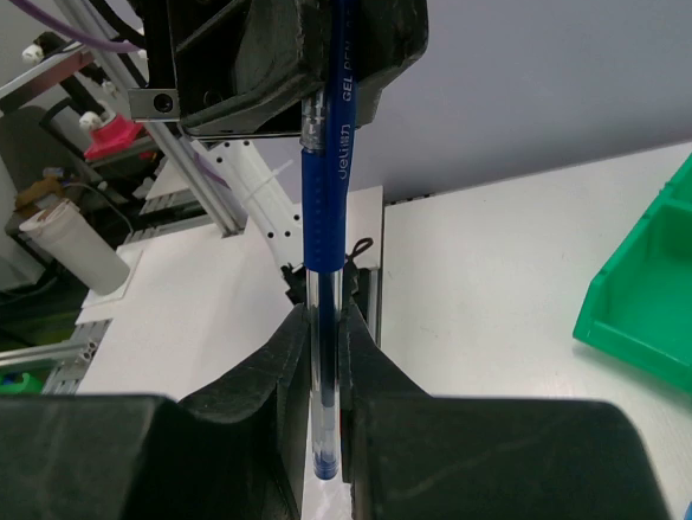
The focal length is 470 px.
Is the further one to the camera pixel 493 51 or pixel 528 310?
pixel 493 51

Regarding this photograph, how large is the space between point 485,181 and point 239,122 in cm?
71.6

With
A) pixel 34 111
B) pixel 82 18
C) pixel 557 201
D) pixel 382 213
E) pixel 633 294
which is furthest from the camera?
pixel 34 111

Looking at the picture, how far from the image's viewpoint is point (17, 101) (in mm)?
855

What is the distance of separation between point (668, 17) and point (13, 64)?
2774mm

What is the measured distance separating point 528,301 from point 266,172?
35.4 centimetres

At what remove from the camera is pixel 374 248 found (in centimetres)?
73.3

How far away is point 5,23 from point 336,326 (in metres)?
2.831

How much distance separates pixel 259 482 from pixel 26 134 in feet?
9.555

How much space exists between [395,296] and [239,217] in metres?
0.384

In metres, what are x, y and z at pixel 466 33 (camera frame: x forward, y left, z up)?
(0.622, -0.164, 0.307)

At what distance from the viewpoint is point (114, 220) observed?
9.524 feet

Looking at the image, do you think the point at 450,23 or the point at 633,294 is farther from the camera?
the point at 450,23

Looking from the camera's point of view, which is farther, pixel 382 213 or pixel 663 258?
pixel 382 213

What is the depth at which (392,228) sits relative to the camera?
2.486 feet

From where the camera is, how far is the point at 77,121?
1.845m

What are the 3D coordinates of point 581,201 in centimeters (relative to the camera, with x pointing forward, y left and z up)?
(65.9, -33.6, 8.3)

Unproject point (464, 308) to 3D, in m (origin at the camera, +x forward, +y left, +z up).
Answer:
(0.604, -0.153, -0.063)

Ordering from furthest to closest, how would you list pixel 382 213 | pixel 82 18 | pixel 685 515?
pixel 382 213, pixel 82 18, pixel 685 515

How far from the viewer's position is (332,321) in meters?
0.124

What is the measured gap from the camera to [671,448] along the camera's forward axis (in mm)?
424

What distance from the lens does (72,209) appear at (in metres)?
0.827

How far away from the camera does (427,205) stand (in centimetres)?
76.6
